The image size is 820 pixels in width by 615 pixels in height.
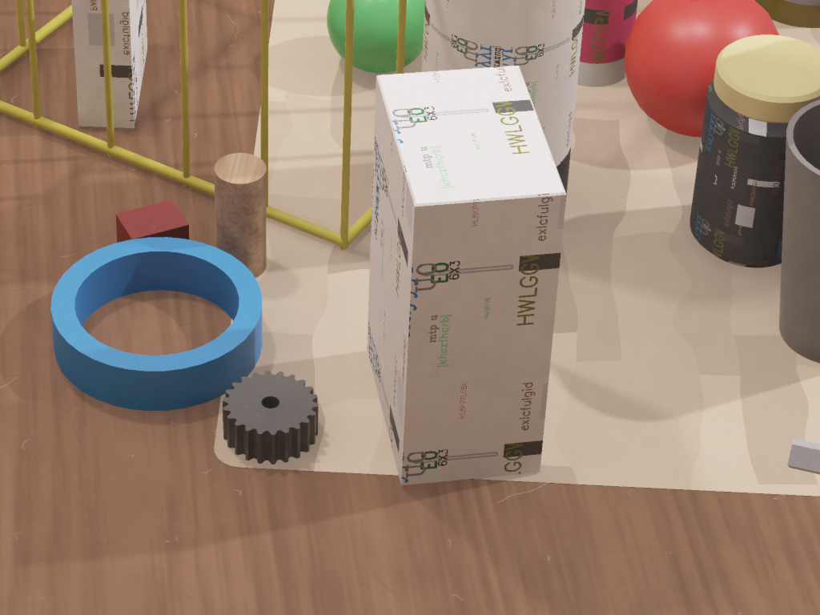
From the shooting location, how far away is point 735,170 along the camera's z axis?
1.22 metres

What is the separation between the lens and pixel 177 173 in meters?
1.29

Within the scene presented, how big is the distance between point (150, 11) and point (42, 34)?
65 millimetres

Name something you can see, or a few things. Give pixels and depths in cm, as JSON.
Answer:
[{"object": "gear", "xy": [270, 417], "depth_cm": 113.2}]

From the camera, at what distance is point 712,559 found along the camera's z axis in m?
1.10

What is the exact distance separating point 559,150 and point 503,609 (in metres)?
0.27

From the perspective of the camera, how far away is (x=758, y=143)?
1202 mm

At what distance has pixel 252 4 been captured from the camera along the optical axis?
1422mm

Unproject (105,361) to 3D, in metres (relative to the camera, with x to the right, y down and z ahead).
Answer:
(-0.137, 0.024, 1.148)

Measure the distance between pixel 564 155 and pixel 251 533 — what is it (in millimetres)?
270

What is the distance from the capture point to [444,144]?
41.71 inches

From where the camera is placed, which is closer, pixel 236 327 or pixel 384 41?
pixel 236 327

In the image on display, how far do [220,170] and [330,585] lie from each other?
0.748 ft

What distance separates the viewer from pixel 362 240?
1261 millimetres

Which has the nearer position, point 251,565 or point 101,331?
point 251,565

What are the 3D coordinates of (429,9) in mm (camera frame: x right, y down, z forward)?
(9, -141, 1203)

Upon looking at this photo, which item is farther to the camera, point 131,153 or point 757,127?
point 131,153

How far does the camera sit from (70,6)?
4.601ft
